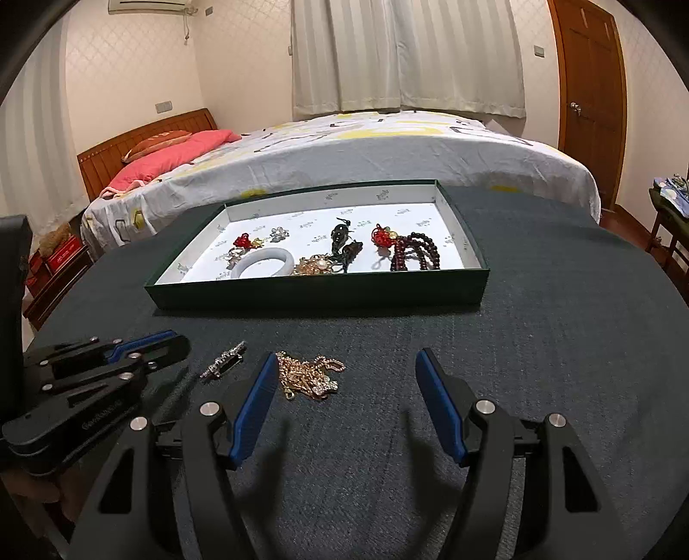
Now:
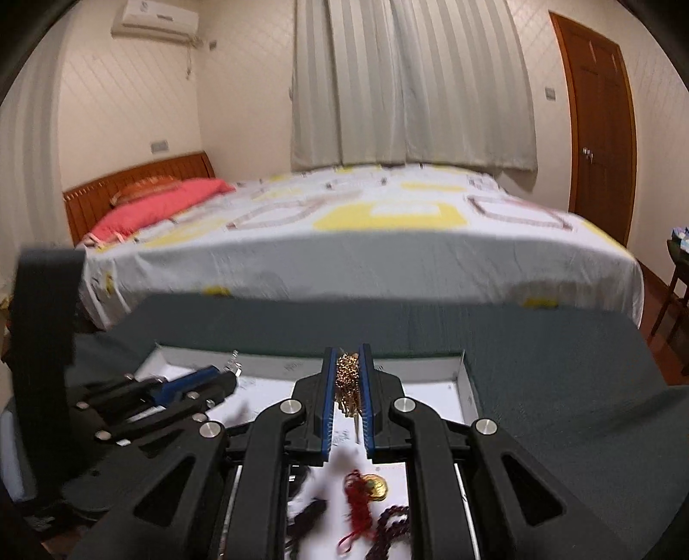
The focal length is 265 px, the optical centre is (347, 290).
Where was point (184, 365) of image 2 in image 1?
[246, 217]
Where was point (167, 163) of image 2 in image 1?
[173, 121]
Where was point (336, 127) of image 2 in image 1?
[334, 78]
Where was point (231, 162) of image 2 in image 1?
[234, 116]
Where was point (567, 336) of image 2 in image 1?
[521, 202]
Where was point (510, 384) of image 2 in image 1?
[472, 208]
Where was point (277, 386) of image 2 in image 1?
[320, 213]
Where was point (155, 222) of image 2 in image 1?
[172, 168]
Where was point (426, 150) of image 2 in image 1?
[419, 97]
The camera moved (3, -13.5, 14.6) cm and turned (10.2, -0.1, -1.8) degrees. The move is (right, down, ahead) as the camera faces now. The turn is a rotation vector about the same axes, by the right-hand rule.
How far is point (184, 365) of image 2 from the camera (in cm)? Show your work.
In image 1: (246, 217)
Lens distortion: too large to triangulate
Estimated depth ≈ 25.2 cm
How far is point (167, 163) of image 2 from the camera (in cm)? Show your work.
In image 1: (173, 121)
Lens distortion: too large to triangulate
Estimated depth ≈ 144.6 cm
